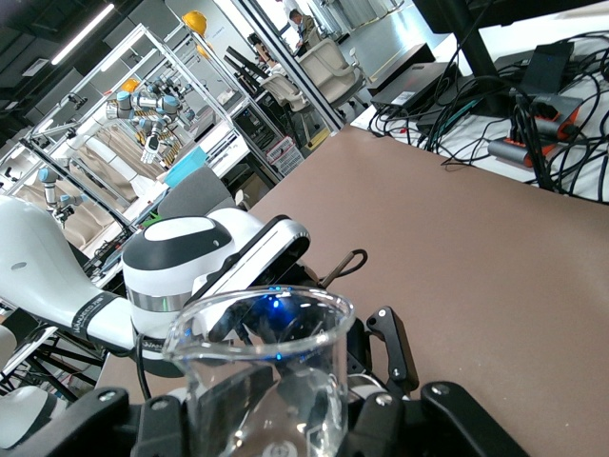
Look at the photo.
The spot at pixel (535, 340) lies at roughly forty-one centimetres from the camera.
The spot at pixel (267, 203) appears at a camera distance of one hundred thirty-one centimetres.
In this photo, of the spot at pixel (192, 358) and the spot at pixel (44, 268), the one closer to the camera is the spot at pixel (192, 358).
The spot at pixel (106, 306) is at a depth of thirty-four centimetres.
